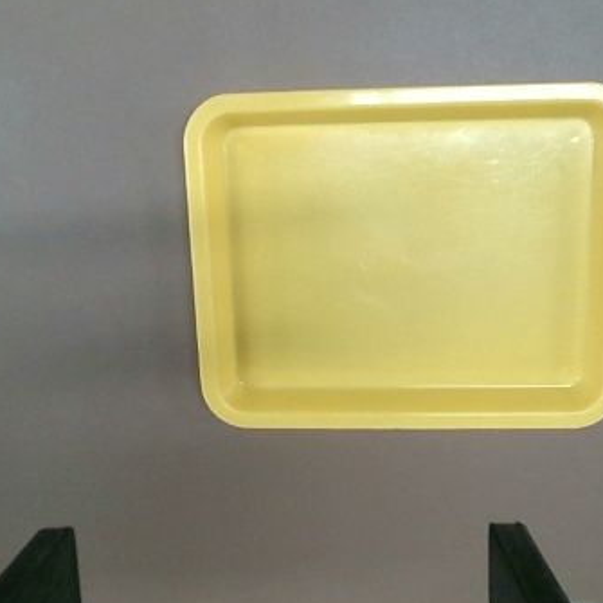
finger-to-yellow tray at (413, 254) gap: 40.6 centimetres.
